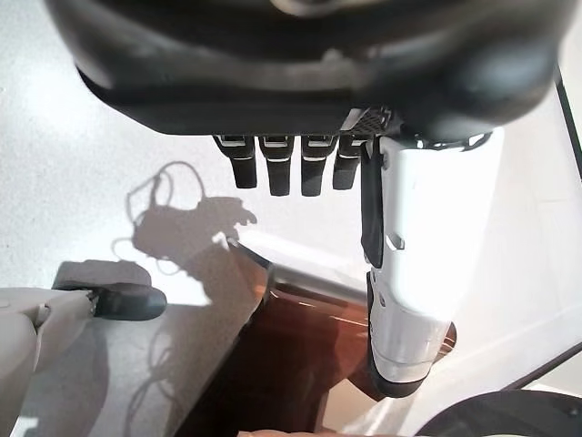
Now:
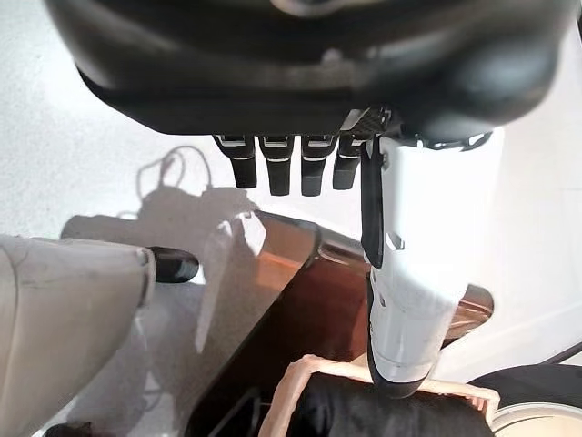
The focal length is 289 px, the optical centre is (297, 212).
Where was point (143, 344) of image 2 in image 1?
[110, 384]
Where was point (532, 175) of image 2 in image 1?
[508, 194]
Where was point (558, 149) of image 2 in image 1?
[532, 168]
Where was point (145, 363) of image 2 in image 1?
[111, 404]
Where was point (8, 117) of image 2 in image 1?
out of view
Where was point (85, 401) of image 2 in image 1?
out of view
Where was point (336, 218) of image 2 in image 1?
[313, 244]
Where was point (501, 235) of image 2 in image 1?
[479, 254]
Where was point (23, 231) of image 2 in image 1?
out of view
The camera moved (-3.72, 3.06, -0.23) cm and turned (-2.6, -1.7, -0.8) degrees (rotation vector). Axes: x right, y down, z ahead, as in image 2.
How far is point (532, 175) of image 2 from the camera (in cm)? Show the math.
Same point in image 1: (508, 194)
Lens distortion: small
Corrected for the turn = (508, 194) rotated by (2.6, 1.7, 0.8) degrees = (523, 183)
Parallax in x = 523 - 532 = -9 px, too small to triangulate
Depth ≈ 100.5 cm
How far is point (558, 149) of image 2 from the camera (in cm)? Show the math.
Same point in image 1: (532, 168)
Lens distortion: small
Corrected for the turn = (532, 168) rotated by (2.6, 1.7, 0.8) degrees = (549, 157)
Parallax in x = 549 - 558 = -9 px, too small to triangulate
Depth ≈ 107.8 cm
